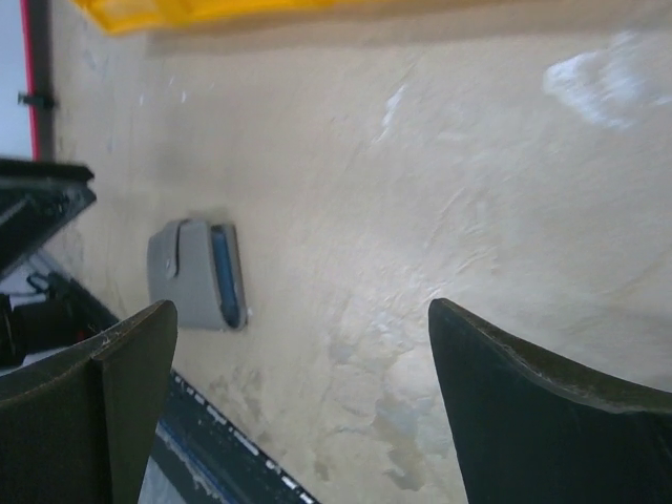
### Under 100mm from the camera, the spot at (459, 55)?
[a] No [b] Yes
a

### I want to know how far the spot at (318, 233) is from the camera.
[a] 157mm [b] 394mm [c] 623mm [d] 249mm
d

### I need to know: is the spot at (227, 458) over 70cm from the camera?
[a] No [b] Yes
a

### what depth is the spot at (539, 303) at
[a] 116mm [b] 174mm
b

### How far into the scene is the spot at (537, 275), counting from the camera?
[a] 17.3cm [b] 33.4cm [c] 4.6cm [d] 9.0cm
a

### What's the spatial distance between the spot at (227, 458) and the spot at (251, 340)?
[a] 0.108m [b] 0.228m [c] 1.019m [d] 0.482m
a

